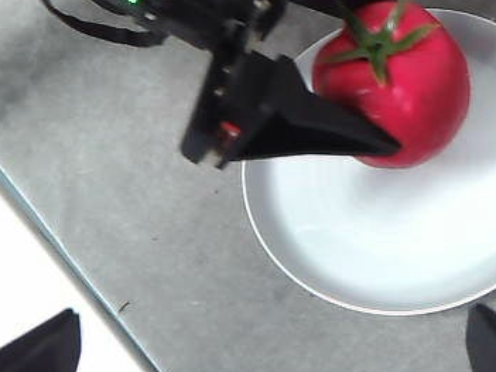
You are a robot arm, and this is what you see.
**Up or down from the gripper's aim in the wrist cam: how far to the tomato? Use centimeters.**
1.3 cm up.

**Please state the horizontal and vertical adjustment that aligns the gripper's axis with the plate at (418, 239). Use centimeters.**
7.9 cm right, then 8.8 cm down.

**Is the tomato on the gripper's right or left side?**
Right.

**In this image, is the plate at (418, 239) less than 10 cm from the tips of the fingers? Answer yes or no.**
No.

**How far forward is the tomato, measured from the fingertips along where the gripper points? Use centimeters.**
18.1 cm.

